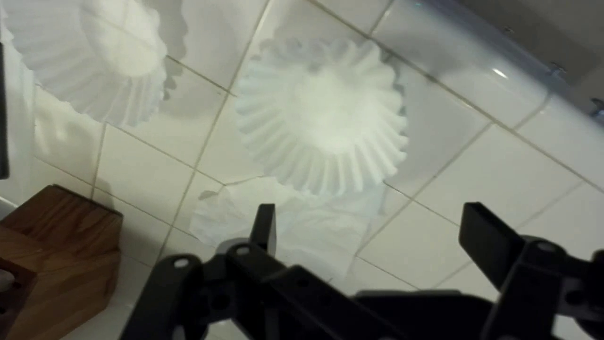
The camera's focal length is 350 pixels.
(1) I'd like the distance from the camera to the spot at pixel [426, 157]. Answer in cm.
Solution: Its depth is about 33.9 cm.
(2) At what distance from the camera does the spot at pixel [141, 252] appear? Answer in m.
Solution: About 0.514 m from the camera.
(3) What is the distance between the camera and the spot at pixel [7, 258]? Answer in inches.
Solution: Depth: 12.6 in.
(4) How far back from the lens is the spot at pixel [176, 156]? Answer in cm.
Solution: Somewhere near 39.8 cm.
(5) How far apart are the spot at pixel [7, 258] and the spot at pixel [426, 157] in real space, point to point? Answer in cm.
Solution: Just about 40.5 cm.
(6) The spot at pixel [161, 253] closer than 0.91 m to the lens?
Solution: Yes.
